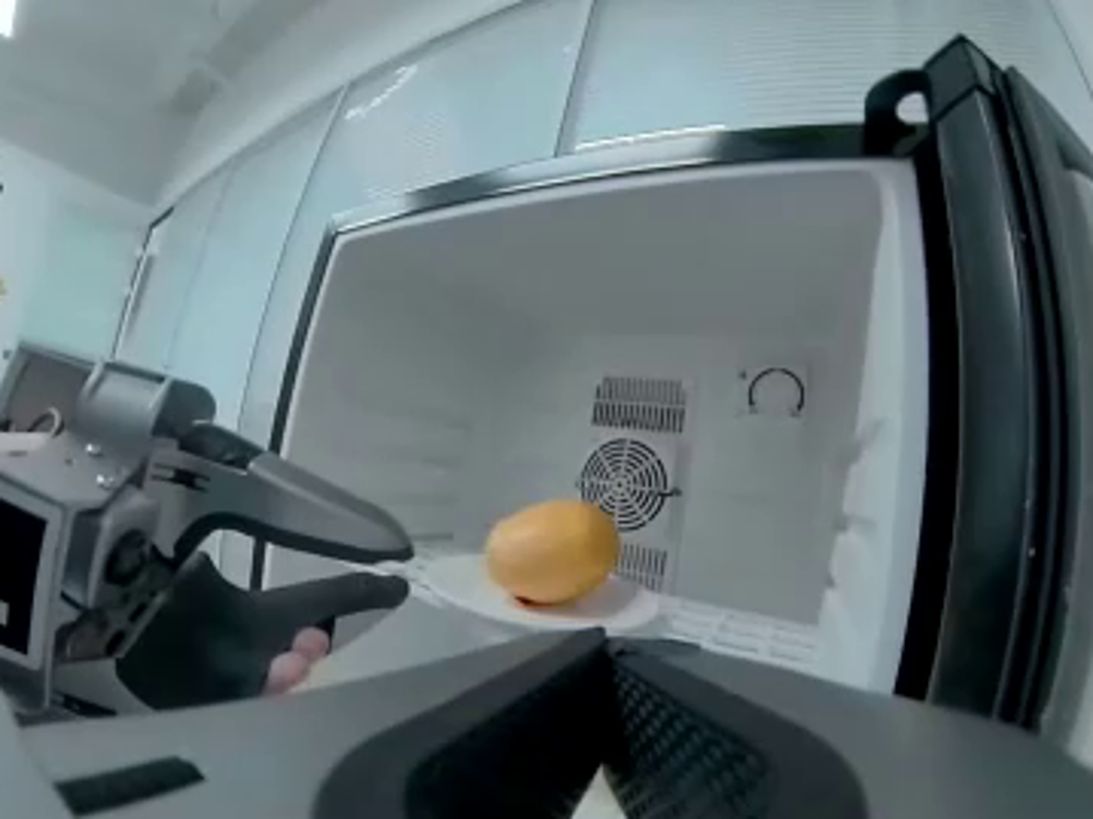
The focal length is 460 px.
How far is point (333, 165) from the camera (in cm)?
131.7
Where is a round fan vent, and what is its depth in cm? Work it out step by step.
Pixel: (622, 476)
Opposite edges: (594, 454), (660, 508)
Size in the image = sqrt((660 - 594)**2 + (508 - 454)**2) = 85 px
Physical size ~ 7.4 cm
Depth = focal length * physical size / size in the image = 460 * 7.4 / 85 = 40.0 cm
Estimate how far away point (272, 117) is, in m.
1.745
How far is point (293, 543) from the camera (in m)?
0.145
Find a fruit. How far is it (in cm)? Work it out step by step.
Pixel: (549, 552)
Opposite edges: (493, 581), (610, 522)
Size in the image = sqrt((610 - 493)**2 + (581 - 522)**2) = 131 px
Physical size ~ 7.5 cm
Depth = focal length * physical size / size in the image = 460 * 7.5 / 131 = 26.3 cm
